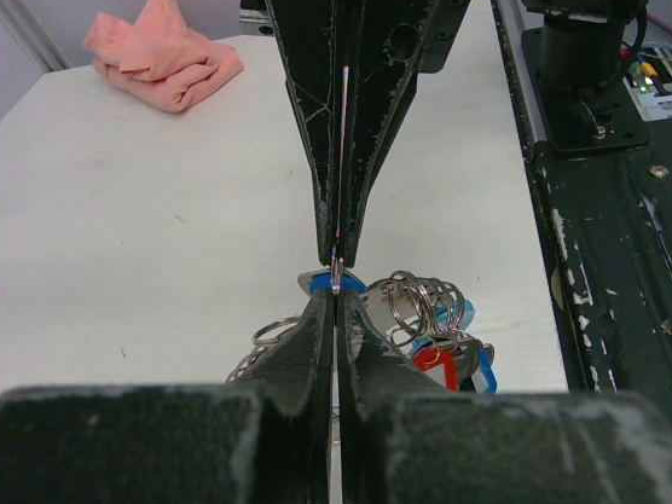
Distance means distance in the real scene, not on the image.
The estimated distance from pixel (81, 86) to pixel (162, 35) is 18 cm.
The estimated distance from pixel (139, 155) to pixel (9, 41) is 42 cm.
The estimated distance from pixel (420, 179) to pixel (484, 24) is 26 cm.
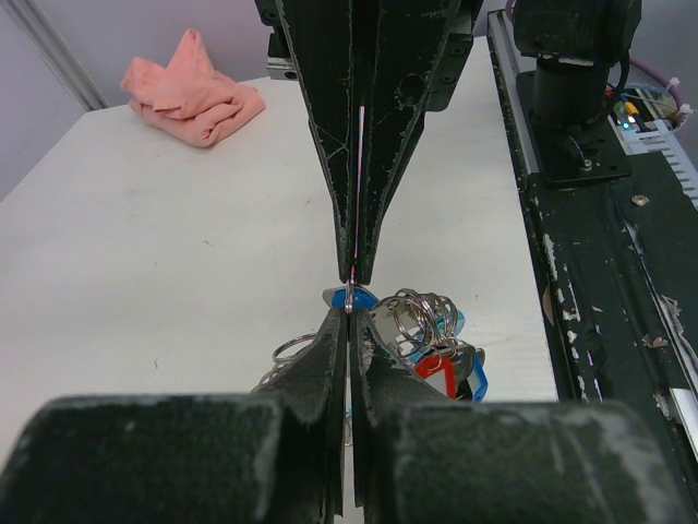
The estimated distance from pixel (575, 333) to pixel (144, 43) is 78 cm.
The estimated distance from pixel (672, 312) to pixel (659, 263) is 4 cm.
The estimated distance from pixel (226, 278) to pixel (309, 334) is 11 cm.
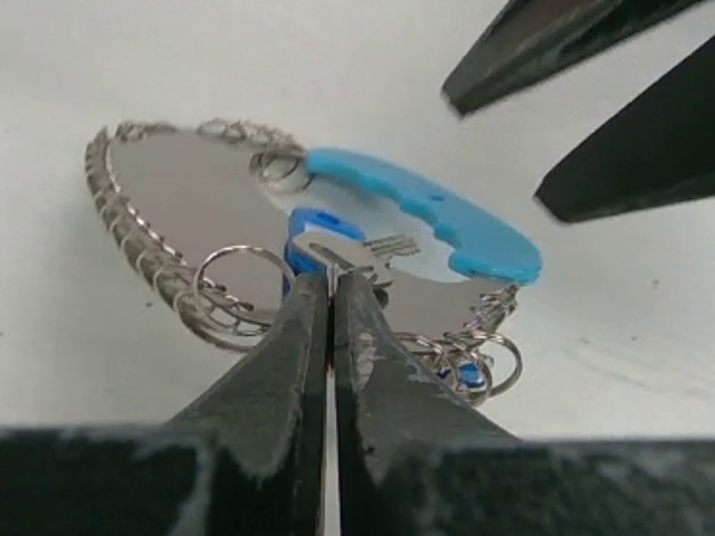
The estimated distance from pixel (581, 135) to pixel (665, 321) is 9 cm.
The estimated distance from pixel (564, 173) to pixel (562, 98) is 19 cm.
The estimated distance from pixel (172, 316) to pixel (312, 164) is 7 cm.
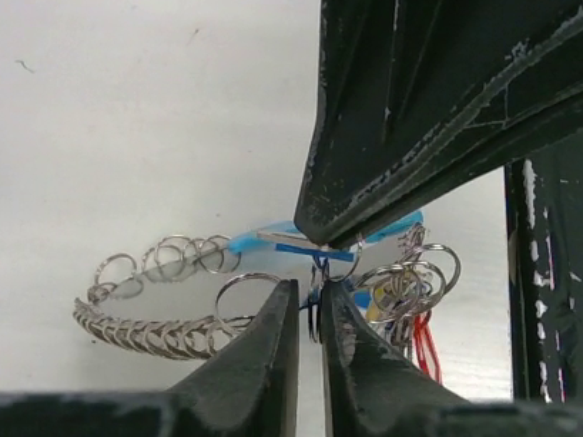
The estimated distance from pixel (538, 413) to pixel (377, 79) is 10 cm.
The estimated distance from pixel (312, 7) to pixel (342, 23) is 29 cm.
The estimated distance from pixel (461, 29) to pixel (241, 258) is 21 cm.
